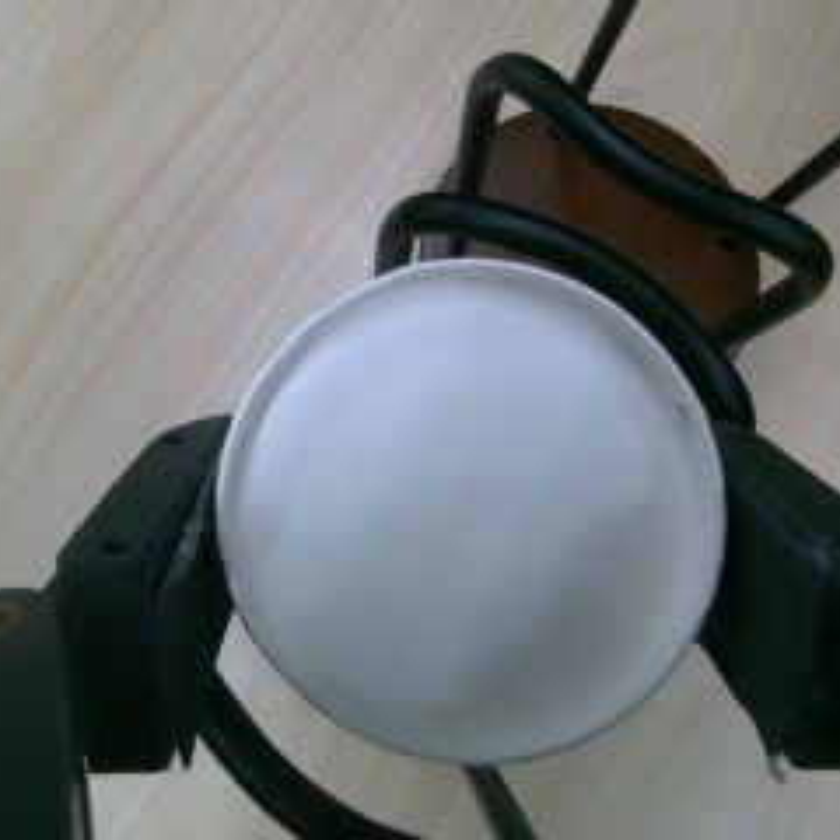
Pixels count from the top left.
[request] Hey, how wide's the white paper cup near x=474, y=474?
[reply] Looks like 0.053 m.
